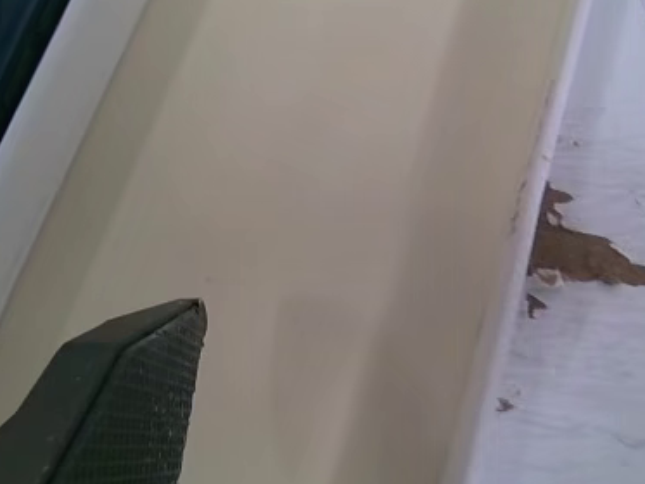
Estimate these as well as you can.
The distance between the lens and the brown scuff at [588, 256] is 0.133 m.
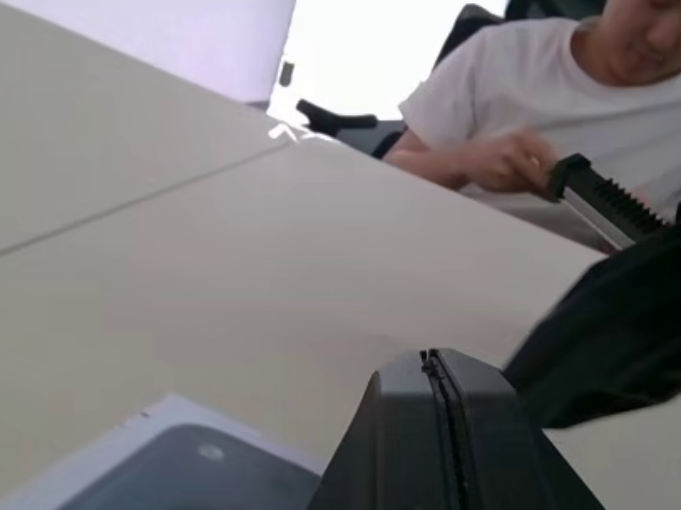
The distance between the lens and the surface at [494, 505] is 0.061 m.
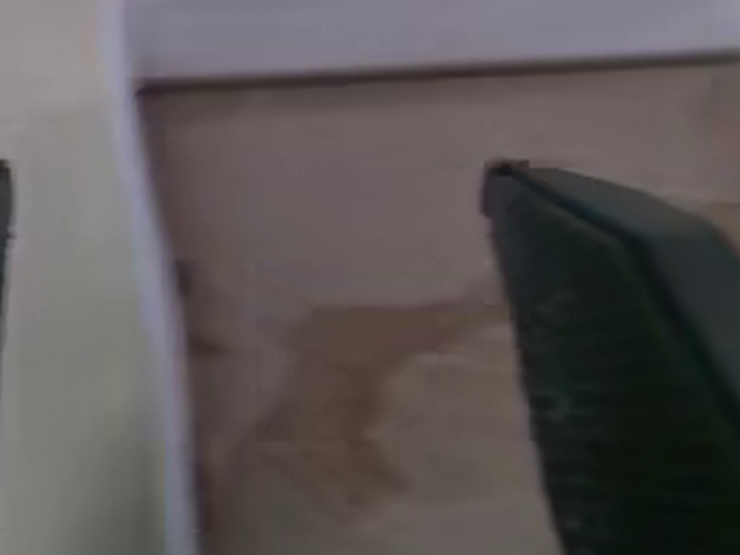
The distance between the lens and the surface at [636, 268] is 0.079 m.
